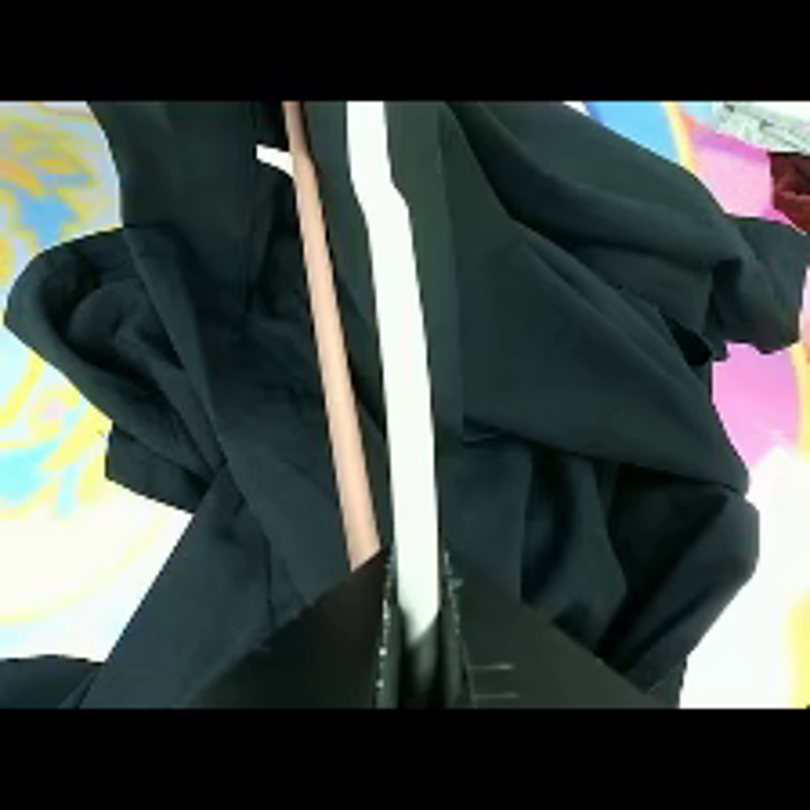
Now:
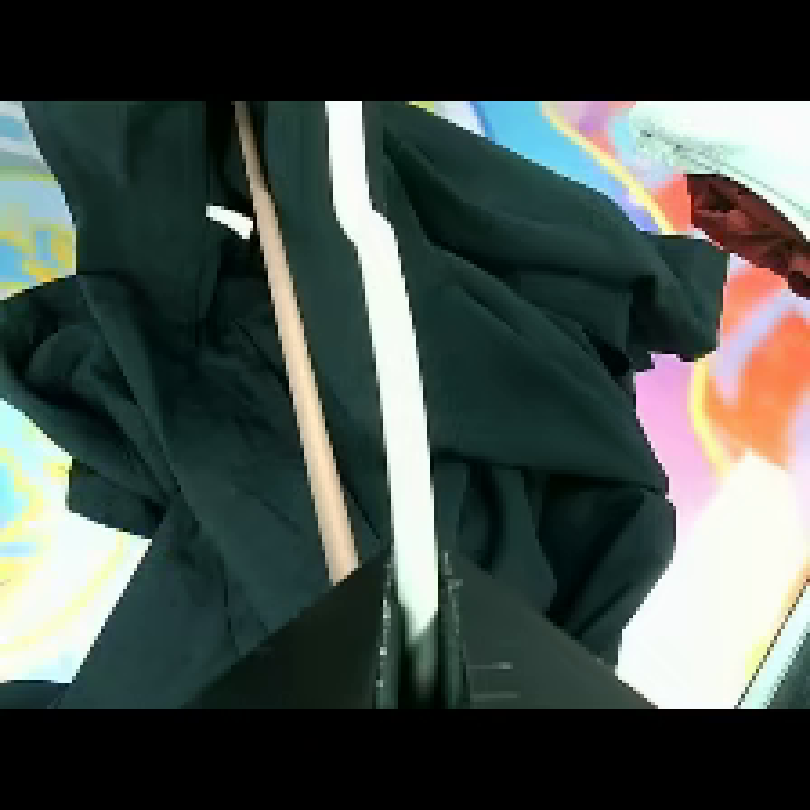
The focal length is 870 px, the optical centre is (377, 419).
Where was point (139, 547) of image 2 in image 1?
[180, 523]
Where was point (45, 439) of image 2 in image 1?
[85, 402]
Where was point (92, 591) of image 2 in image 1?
[127, 565]
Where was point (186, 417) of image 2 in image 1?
[234, 386]
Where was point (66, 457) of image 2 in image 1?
[106, 422]
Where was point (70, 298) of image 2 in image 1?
[114, 252]
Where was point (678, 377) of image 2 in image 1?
[753, 370]
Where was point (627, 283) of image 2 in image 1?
[707, 266]
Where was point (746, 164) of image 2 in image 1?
out of view
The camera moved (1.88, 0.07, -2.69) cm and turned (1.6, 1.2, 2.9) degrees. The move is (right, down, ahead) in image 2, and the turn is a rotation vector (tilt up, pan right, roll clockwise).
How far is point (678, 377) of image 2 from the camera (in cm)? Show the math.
Same point in image 1: (753, 370)
Lens distortion: small
Without the rotation = (753, 370) rotated by (-1.6, -1.2, -2.9) degrees = (729, 376)
Shift in x = 729 - 678 = 51 px
Pixels from centre = 729 - 377 = 352 px
Depth = (focal length × move right - pixels from centre × move ahead) / shift = (870 × 1.88 - 352 × (-2.69)) / 51 = (1635.6 - (-946.88)) / 51 = 2582.48 / 51 = 50.6 cm
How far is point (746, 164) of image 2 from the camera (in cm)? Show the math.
Same point in image 1: out of view, so can't triangulate
Estimated depth ≈ 53.5 cm
